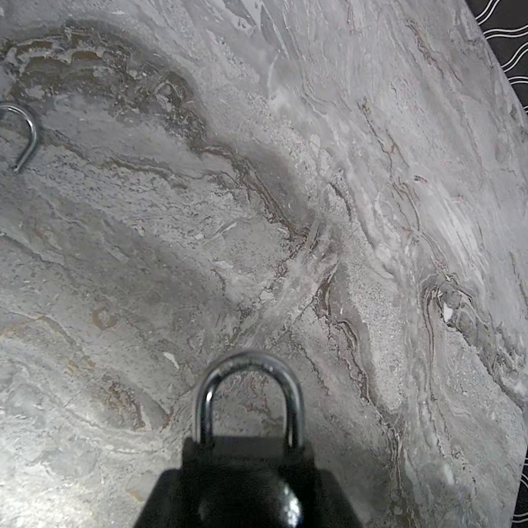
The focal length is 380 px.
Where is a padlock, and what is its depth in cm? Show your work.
Position in the image: (246, 477)
Edges: (181, 463), (317, 470)
Size in the image = √((317 - 181)² + (470 - 463)²) = 136 px
Physical size ≈ 3.0 cm
Distance from the camera = focal length · physical size / size in the image = 380 · 3.0 / 136 = 8.4 cm
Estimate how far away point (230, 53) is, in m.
0.264
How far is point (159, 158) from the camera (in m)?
0.238
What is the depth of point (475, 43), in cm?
44.8
